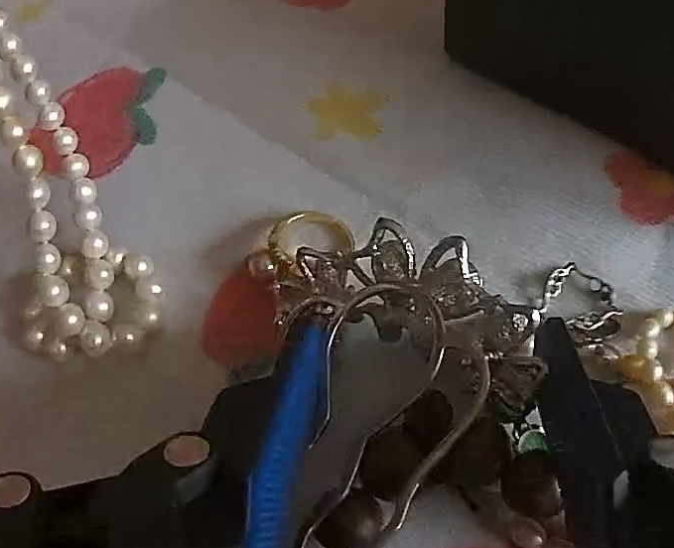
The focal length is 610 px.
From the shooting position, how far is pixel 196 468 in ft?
0.261

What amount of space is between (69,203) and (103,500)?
112 millimetres

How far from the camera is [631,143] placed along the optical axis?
15.2 cm

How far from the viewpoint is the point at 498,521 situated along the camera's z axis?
4.42 inches

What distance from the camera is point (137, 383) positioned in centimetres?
13.8

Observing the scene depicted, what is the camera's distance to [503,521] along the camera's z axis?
11.1 centimetres

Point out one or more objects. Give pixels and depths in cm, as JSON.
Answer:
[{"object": "bedsheet", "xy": [52, 442], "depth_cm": 13.1}, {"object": "silver hair fork", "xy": [451, 273], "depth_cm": 11.7}]

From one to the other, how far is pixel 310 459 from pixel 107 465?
1.84 inches

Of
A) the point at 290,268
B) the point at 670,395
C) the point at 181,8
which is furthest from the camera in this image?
the point at 181,8

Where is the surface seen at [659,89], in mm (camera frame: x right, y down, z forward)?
(80, -45, 132)

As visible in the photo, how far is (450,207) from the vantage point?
0.153 meters

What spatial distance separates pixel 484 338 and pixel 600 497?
4.4cm

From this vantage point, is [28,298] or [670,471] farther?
[28,298]

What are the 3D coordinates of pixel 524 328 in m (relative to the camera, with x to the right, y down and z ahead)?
(0.035, 0.011, 0.110)

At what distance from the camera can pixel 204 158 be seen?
6.73 inches

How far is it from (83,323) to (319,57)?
11.0 cm

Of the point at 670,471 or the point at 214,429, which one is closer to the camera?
the point at 670,471

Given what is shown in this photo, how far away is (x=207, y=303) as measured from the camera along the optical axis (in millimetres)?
147
